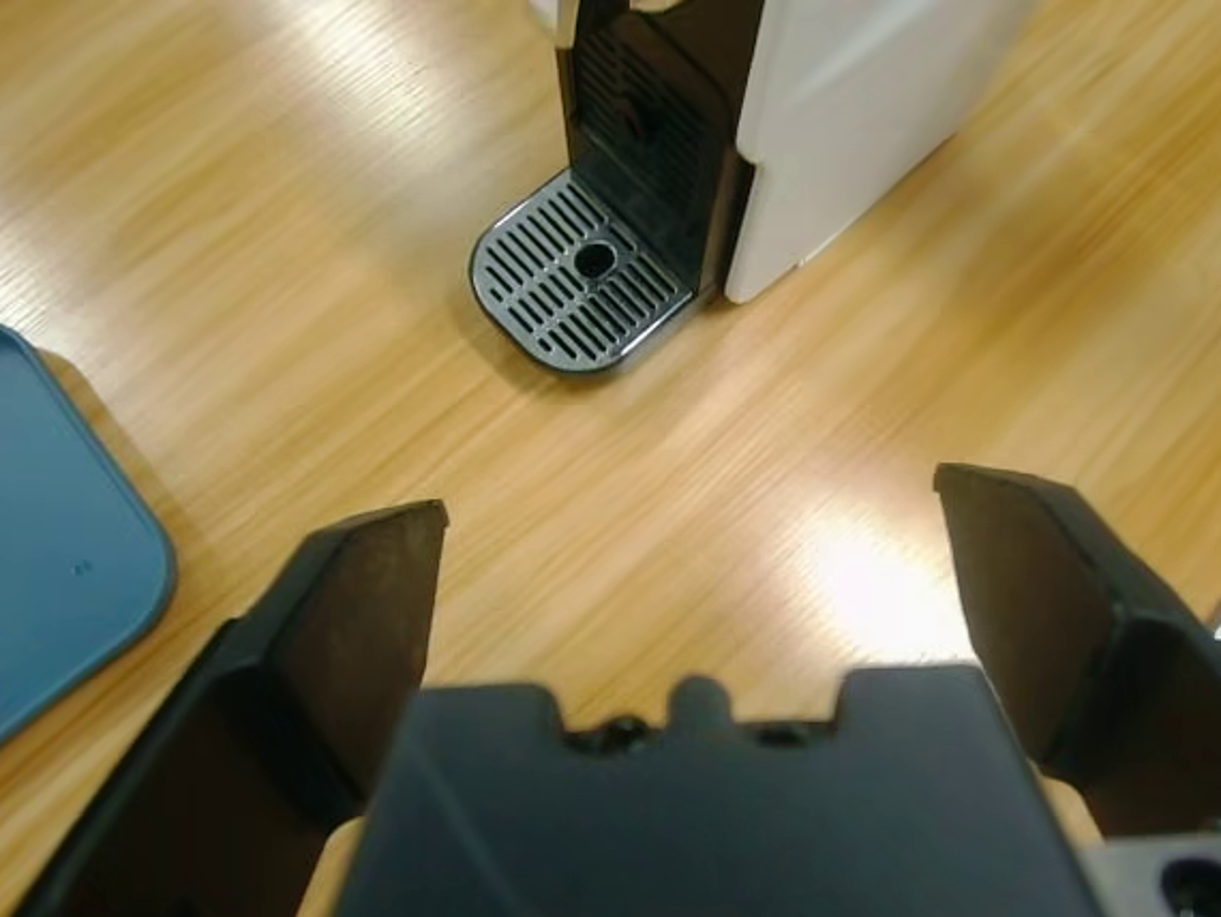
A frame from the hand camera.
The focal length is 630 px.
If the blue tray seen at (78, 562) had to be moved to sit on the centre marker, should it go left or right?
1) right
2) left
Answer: 1
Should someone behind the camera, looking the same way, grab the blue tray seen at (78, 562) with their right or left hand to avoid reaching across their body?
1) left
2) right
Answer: 1
